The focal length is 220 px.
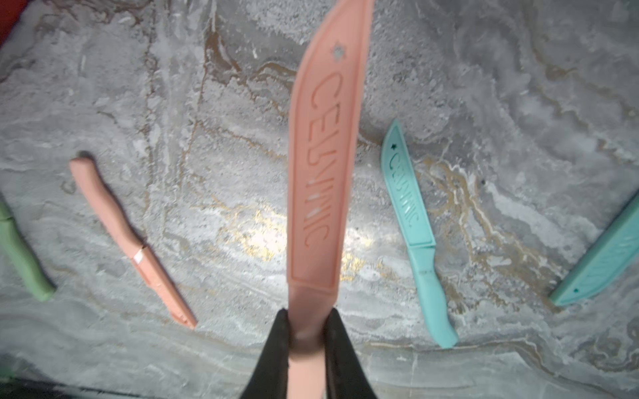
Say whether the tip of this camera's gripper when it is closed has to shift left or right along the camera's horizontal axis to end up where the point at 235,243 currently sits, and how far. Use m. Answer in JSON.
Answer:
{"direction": "left", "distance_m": 0.064}

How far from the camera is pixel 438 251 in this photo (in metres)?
0.17

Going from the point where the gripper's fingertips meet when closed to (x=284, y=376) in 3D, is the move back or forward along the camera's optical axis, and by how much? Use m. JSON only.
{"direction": "back", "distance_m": 0.030}

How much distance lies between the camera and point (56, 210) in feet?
0.67

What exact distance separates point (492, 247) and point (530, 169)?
0.179 ft

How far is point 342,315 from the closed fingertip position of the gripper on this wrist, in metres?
0.12

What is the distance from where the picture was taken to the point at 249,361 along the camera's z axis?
227mm

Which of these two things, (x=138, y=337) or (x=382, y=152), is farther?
(x=138, y=337)

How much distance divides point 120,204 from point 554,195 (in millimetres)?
327

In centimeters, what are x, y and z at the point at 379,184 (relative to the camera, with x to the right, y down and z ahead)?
(5.0, -0.7, 16.0)

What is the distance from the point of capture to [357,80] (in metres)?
0.06

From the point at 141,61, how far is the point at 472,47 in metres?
0.21

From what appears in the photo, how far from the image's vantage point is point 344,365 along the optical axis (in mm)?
66

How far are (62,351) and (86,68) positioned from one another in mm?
308

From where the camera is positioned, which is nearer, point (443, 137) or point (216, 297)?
point (443, 137)

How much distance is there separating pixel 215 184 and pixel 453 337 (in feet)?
0.72

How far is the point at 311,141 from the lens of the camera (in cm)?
6.6

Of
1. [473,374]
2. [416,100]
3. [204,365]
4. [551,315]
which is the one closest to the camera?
[416,100]

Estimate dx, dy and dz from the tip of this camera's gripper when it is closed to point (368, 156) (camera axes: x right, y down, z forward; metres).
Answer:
(0.040, -0.076, 0.060)

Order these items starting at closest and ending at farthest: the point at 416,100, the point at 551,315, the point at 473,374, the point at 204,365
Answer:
the point at 416,100 → the point at 551,315 → the point at 473,374 → the point at 204,365

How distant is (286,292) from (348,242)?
72 millimetres

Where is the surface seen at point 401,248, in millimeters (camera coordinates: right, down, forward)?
(70, 38, 171)

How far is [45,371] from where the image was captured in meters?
0.28

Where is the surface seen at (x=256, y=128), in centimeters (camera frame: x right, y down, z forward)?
(-3.8, -4.4, 15.9)

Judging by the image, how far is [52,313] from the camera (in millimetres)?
246

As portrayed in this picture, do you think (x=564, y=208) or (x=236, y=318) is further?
(x=236, y=318)

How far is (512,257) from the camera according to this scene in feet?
0.53
